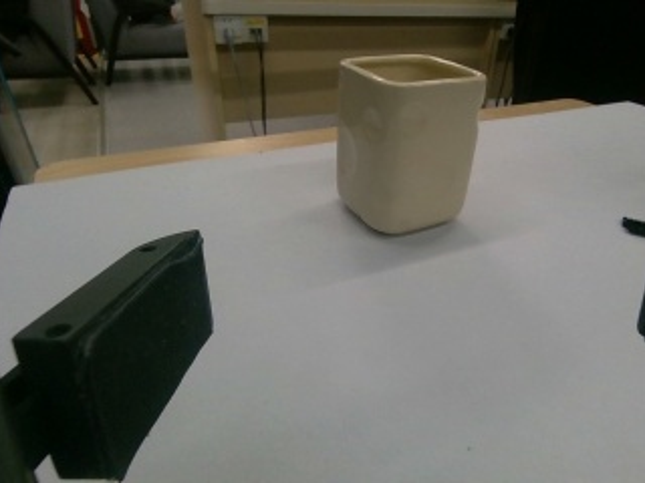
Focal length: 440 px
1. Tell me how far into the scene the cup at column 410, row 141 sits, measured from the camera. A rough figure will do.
It's roughly 0.27 m from the lens.
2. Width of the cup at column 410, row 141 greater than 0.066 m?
Yes
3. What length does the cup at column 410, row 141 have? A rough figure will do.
It comes to about 0.13 m.
